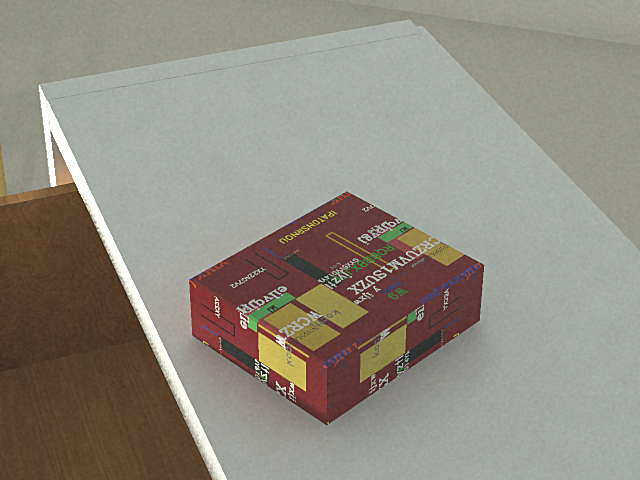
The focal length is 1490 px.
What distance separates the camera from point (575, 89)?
385.0cm

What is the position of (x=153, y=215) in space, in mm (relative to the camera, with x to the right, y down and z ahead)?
(-71, -10, 635)

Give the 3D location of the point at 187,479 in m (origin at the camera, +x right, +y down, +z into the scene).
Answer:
(-0.063, 0.114, 0.707)

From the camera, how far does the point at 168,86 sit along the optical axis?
2.387 ft

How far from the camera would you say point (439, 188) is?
0.653 meters

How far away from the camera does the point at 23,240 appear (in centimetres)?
73.2

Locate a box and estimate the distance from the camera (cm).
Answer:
[336, 304], 53.8 cm

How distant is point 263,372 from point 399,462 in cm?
6.3

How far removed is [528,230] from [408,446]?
0.474ft

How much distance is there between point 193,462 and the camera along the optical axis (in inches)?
28.19

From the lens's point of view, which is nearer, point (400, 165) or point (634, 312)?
point (634, 312)

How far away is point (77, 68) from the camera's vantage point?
3.935 meters

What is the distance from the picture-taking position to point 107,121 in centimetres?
70.0

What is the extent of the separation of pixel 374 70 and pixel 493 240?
15.4 cm

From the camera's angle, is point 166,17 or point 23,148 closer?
point 23,148

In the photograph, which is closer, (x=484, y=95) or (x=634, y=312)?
(x=634, y=312)

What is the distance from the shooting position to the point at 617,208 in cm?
339.6

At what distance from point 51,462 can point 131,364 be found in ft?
0.262
